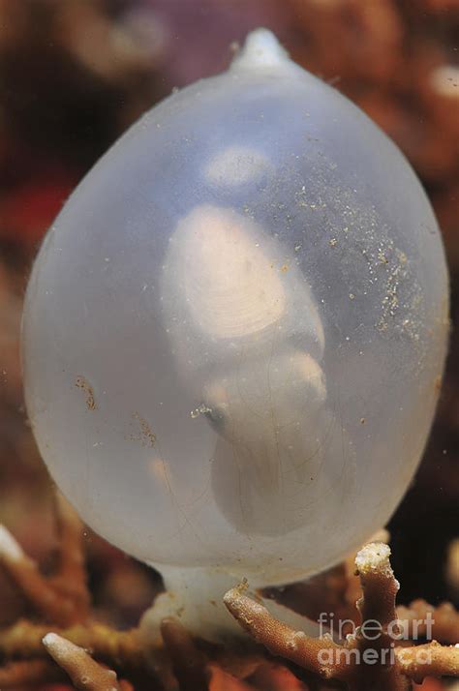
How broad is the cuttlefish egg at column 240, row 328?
18 mm
